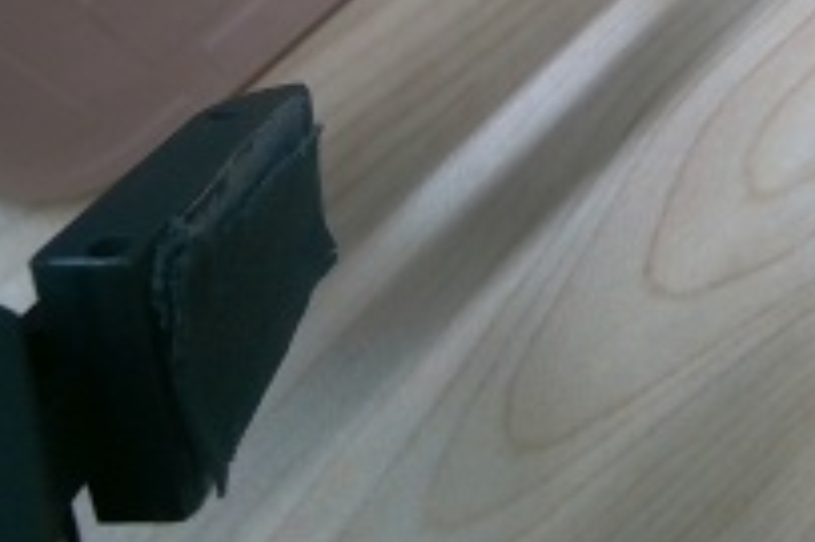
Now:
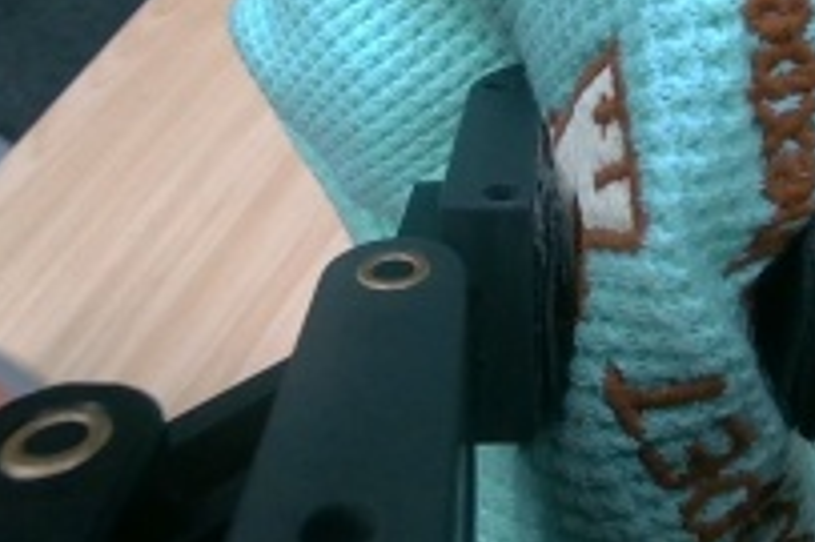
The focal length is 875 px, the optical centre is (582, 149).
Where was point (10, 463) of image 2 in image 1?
on the gripper
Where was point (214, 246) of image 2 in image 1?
out of view
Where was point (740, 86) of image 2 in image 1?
out of view
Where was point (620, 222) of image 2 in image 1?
out of view
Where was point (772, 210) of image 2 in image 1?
out of view
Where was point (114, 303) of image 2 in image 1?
out of view
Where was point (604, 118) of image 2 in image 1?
out of view
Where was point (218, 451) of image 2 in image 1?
on the gripper
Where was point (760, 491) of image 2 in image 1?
out of view
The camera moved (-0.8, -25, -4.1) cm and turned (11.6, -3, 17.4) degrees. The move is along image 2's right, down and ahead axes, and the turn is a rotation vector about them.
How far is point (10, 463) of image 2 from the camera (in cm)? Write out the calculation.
Match in image 1: it moves with the camera, so can't triangulate
Estimated depth ≈ 5.8 cm
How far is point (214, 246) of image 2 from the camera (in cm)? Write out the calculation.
Match in image 1: out of view, so can't triangulate
Estimated depth ≈ 36.2 cm
